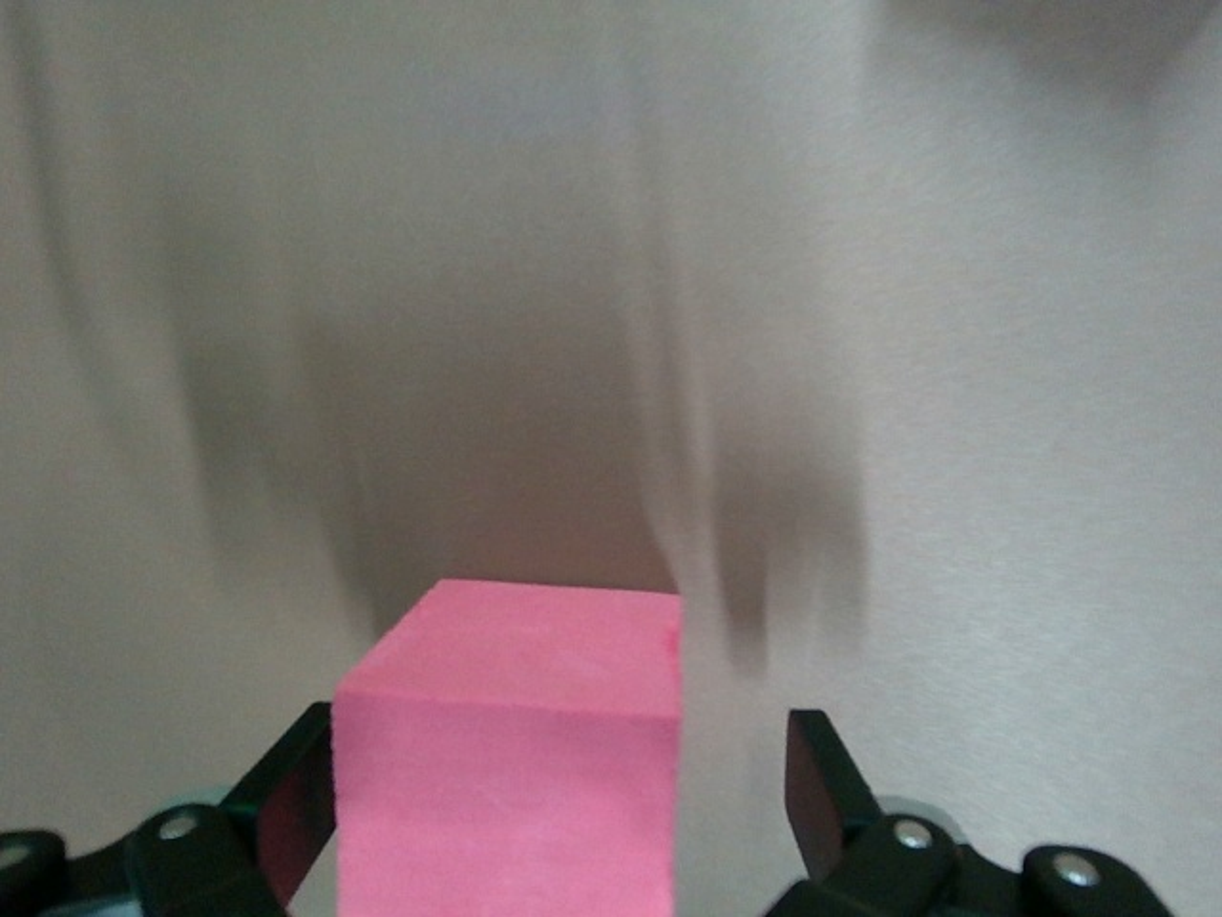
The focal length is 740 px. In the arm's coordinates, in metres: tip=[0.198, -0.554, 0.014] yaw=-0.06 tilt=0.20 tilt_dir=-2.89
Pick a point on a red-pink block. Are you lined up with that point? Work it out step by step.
Red-pink block: pixel (512, 765)
Going straight down, the gripper lands at: (570, 746)
Gap right in the image ≈ 0.002 m
Gap up in the image ≈ 0.019 m, after correcting for the viewing angle (in raw pixels, the point is below the landing spot)
Image right, in the arm's axes = (cos(yaw), sin(yaw)) = (cos(-0.06), sin(-0.06)) = (0.998, -0.060)
Image up, in the arm's axes = (-sin(yaw), cos(yaw)) = (0.060, 0.998)
Move = gap right × image right + gap up × image up = 0.002 × (0.998, -0.060) + 0.019 × (0.060, 0.998) = (0.003, 0.019) m
Goal = tip + move = (0.198, -0.554) + (0.003, 0.019) = (0.201, -0.535) m
Distance to move = √(0.003² + 0.019²) = 0.019 m
Lined up (within 0.02 m)? 0.019 < 0.02, so yes
